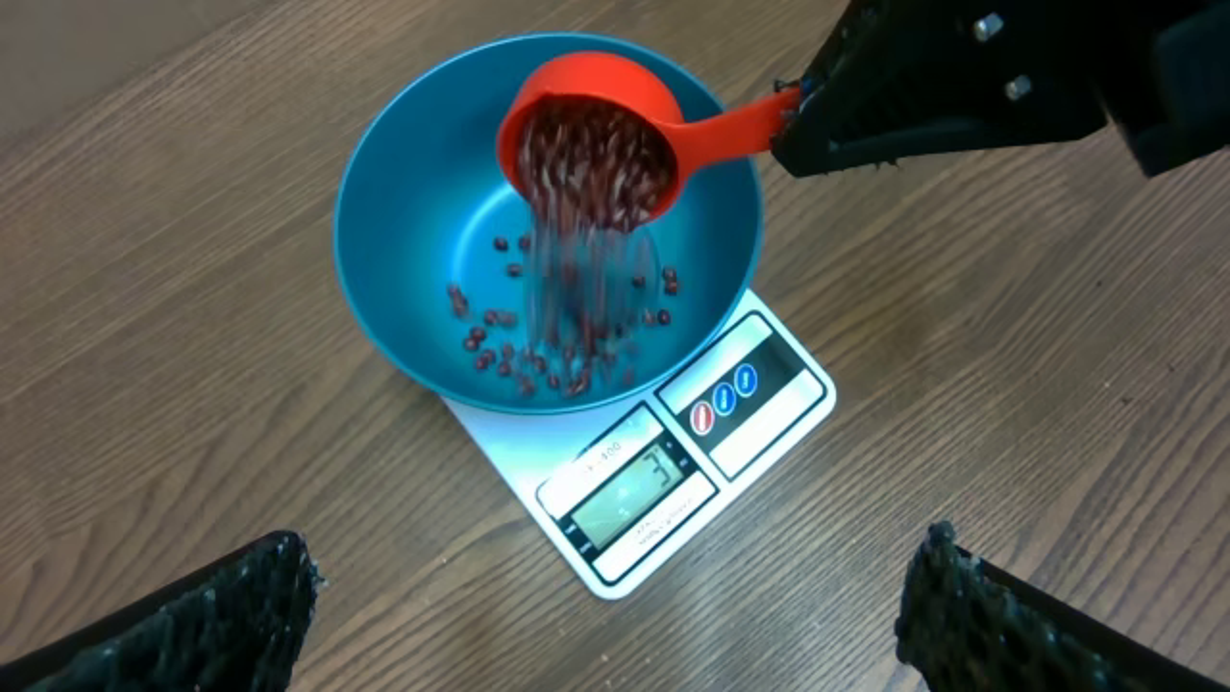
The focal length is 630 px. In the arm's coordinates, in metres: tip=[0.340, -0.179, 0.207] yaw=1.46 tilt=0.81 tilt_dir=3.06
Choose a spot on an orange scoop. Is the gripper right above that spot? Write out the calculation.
Orange scoop: at (596, 75)
Spot straight below the gripper: (627, 575)
Offset right in the picture ~ -0.008 m
Offset up in the picture ~ 0.142 m
Picture right, in the arm's axes = (cos(yaw), sin(yaw)) = (cos(1.46), sin(1.46)) = (0.111, 0.994)
Picture up, in the arm's axes = (-sin(yaw), cos(yaw)) = (-0.994, 0.111)
Move = offset right * picture right + offset up * picture up = -0.008 * (0.111, 0.994) + 0.142 * (-0.994, 0.111) = (-0.142, 0.008) m
New position = tip + move = (0.340, -0.179) + (-0.142, 0.008) = (0.198, -0.171) m
Length of the move = sqrt((-0.142)**2 + 0.008**2) = 0.142 m
Lined up (within 0.02 m)? 0.142 >= 0.02, so no
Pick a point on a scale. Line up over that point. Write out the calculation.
Scale: at (625, 471)
Spot straight below the gripper: (627, 575)
Offset right in the picture ~ -0.001 m
Offset up in the picture ~ 0.045 m
Picture right, in the arm's axes = (cos(yaw), sin(yaw)) = (cos(1.46), sin(1.46)) = (0.111, 0.994)
Picture up, in the arm's axes = (-sin(yaw), cos(yaw)) = (-0.994, 0.111)
Move = offset right * picture right + offset up * picture up = -0.001 * (0.111, 0.994) + 0.045 * (-0.994, 0.111) = (-0.045, 0.004) m
New position = tip + move = (0.340, -0.179) + (-0.045, 0.004) = (0.295, -0.175) m
Length of the move = sqrt((-0.045)**2 + 0.004**2) = 0.045 m
Lined up before the move (within 0.02 m)? 0.045 >= 0.02, so no
